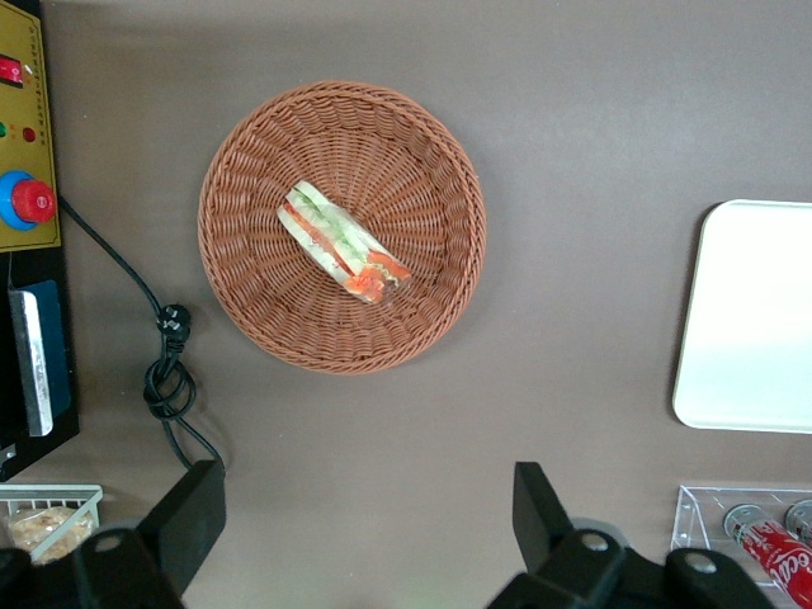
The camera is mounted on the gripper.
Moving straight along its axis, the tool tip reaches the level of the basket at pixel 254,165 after 0.381 meters.
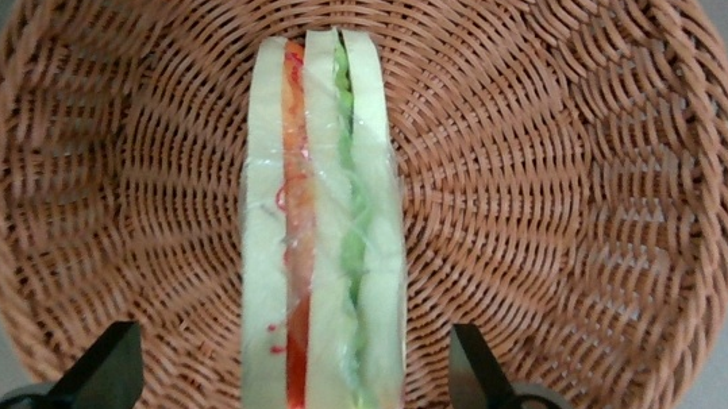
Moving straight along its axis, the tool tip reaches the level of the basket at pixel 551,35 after 0.074 meters.
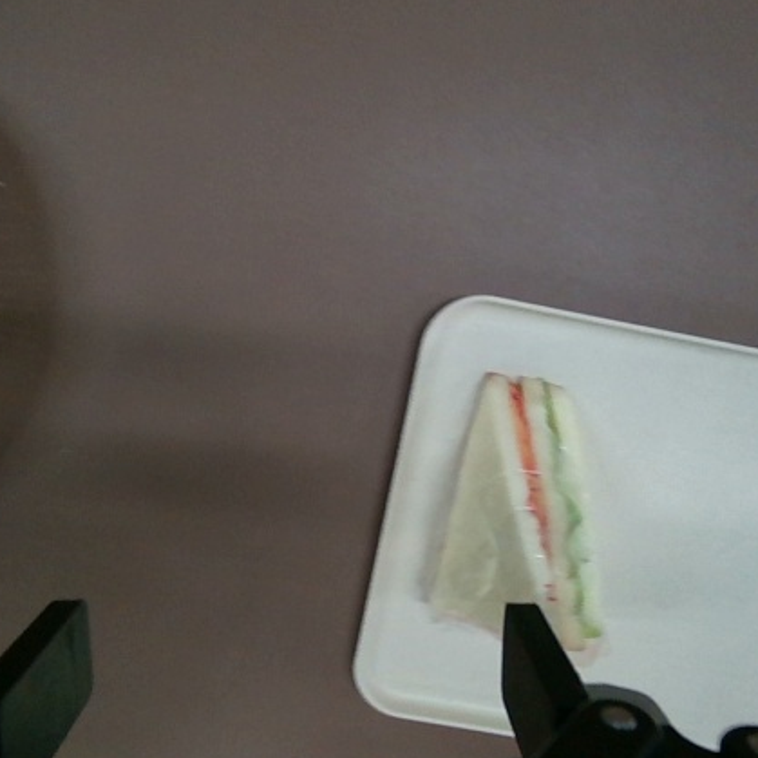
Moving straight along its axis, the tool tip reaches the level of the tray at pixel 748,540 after 0.243 meters.
